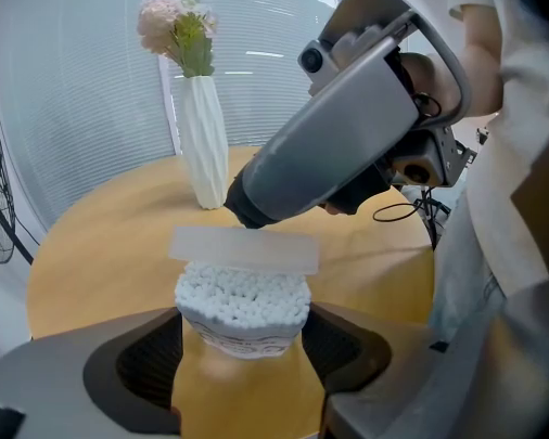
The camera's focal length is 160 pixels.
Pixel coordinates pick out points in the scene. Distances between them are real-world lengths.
From pixel (x=313, y=212) to pixel (x=168, y=101) it is 874mm.
In the real scene, pixel (x=392, y=207) and pixel (x=190, y=216) are separated by 391mm, point to point.
Pixel (x=306, y=300) lies at a distance from pixel (x=93, y=231) of about 377mm.
Checking pixel (x=168, y=101) against pixel (x=313, y=212), the one with less depth is pixel (x=313, y=212).
